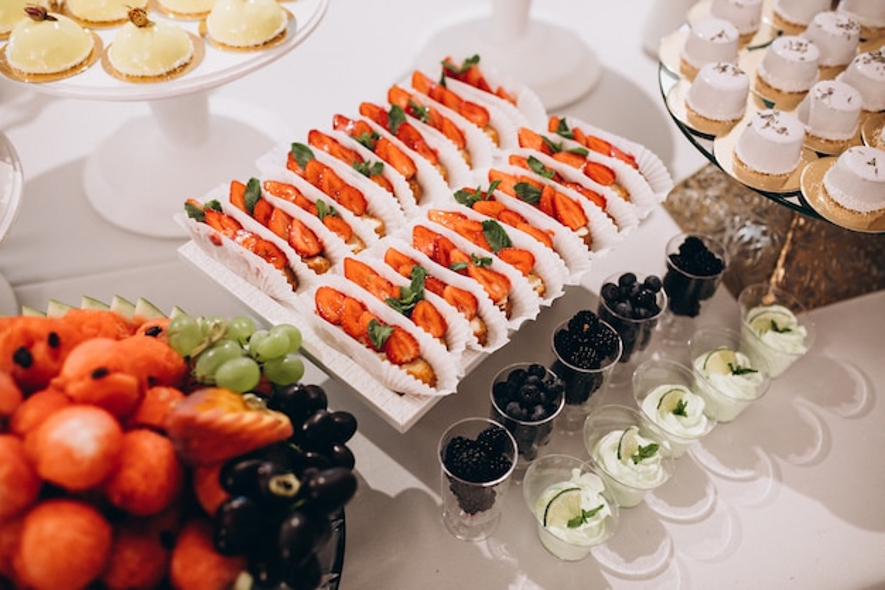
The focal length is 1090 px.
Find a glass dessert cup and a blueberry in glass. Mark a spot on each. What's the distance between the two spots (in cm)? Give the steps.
Glass dessert cup: at (481, 493), depth ~ 68.0 cm
Blueberry in glass: at (528, 405), depth ~ 69.8 cm
Offset across the image ~ 6.1 cm
Depth offset = 69.8 - 68.0 = 1.8 cm
Distance = sqrt(offset across the image**2 + depth offset**2) = sqrt(6.1**2 + 1.8**2) = 6.4 cm
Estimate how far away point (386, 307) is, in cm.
71.8
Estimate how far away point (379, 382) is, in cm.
70.7
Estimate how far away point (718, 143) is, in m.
0.820
